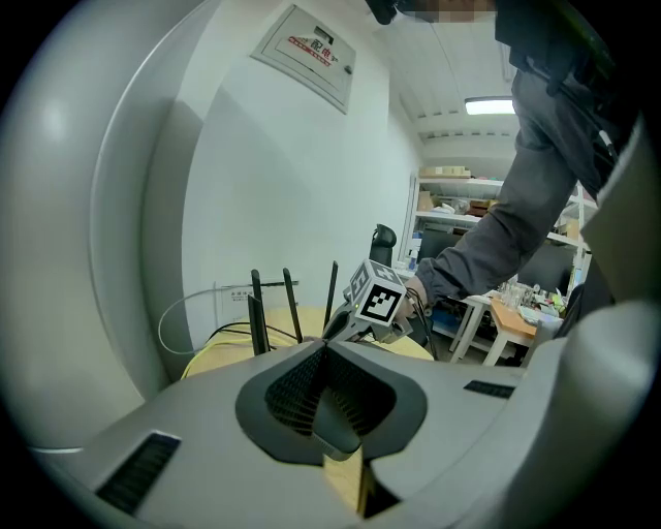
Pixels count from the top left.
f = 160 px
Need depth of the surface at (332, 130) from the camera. 0.559 m
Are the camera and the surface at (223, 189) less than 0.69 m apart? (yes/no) yes
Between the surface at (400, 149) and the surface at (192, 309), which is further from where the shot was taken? the surface at (400, 149)
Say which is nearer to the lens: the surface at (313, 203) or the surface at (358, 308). the surface at (358, 308)
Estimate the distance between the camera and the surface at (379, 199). 0.902 m
